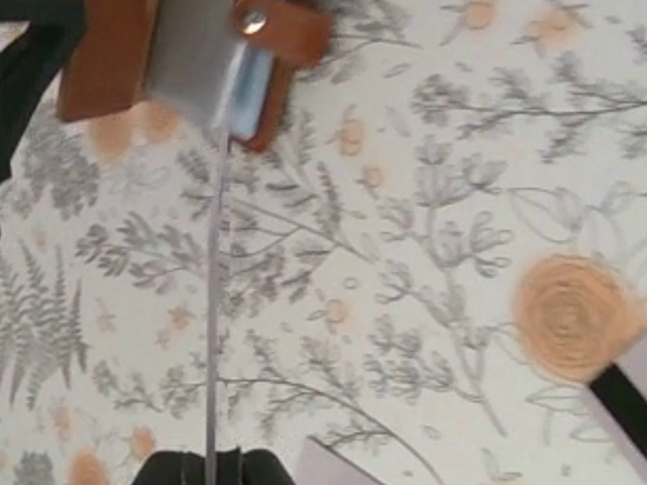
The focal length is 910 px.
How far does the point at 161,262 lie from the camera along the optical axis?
0.430m

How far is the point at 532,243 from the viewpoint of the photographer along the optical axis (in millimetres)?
303

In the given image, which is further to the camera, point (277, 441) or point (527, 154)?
point (277, 441)

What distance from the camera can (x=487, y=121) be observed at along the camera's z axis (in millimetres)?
310

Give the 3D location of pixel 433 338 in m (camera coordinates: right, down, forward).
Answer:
(0.037, 0.033, 0.329)

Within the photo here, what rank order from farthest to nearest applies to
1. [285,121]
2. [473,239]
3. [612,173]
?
[285,121] → [473,239] → [612,173]

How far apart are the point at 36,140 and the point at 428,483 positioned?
11.83 inches

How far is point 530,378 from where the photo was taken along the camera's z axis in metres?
0.305

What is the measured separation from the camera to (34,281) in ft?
1.674

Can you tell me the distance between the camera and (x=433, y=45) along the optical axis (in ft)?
1.060

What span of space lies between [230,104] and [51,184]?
0.168 meters

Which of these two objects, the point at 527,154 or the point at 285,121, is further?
the point at 285,121

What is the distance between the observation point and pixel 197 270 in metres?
0.412

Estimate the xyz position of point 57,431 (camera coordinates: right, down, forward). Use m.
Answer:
(-0.148, 0.104, 0.496)

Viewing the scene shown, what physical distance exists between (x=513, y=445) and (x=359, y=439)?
0.214ft

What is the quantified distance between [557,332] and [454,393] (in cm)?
4.5

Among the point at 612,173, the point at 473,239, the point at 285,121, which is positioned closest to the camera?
the point at 612,173

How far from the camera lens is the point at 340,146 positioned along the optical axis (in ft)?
1.160

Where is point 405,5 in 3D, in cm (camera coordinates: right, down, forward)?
(2.9, -8.7, 33.0)

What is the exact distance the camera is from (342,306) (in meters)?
0.356

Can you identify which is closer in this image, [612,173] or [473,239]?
[612,173]

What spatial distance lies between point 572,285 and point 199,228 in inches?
7.02

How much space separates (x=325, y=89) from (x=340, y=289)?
0.079m
